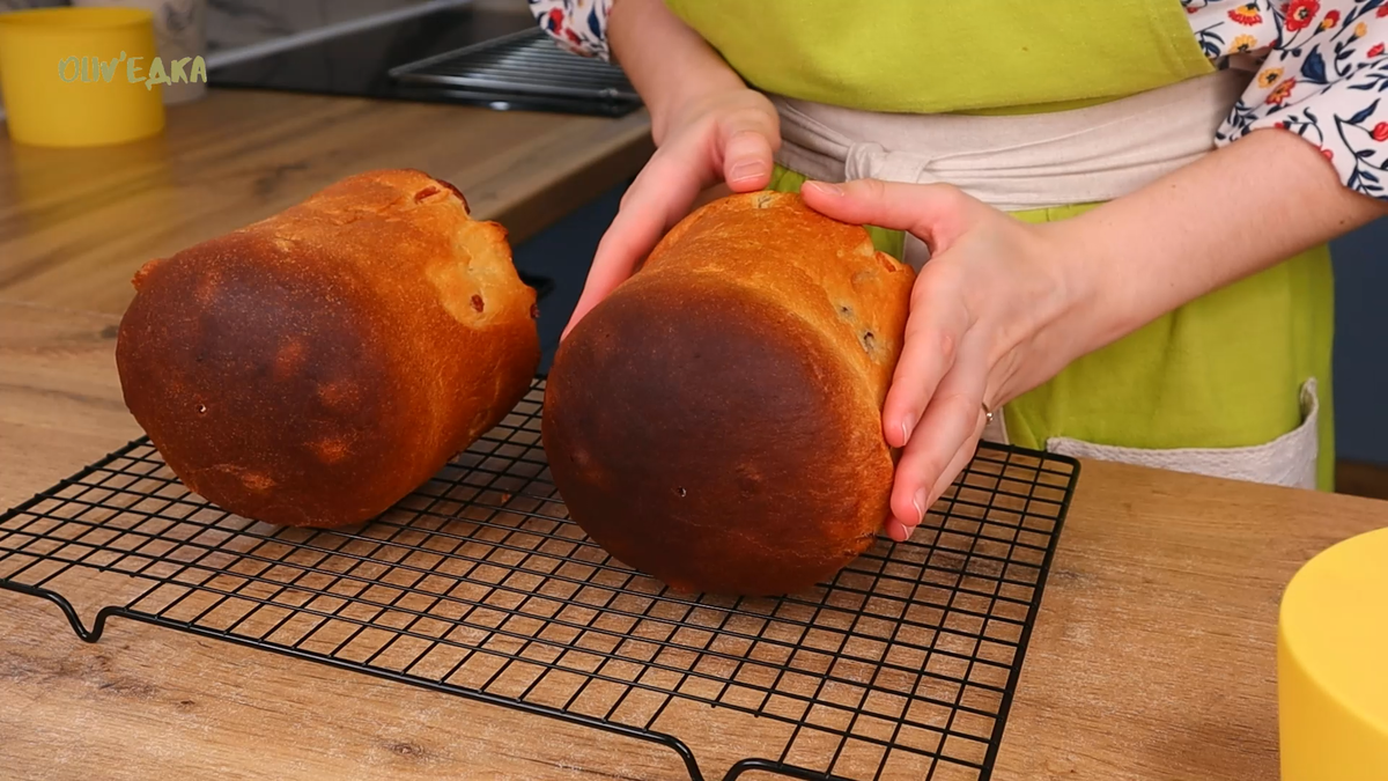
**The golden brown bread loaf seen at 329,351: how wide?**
13.1 cm

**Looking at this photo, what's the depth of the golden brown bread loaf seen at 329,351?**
84.9 cm

